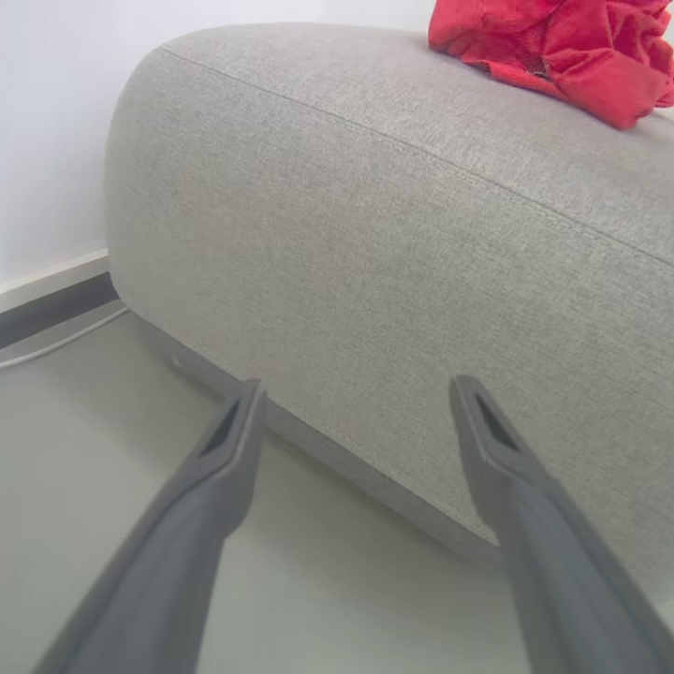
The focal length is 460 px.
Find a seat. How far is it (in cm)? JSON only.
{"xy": [469, 262], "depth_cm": 24.2}
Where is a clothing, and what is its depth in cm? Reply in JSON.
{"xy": [562, 47], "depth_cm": 30.3}
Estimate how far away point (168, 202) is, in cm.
31.6
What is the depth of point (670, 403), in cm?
22.1
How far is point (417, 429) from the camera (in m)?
0.29
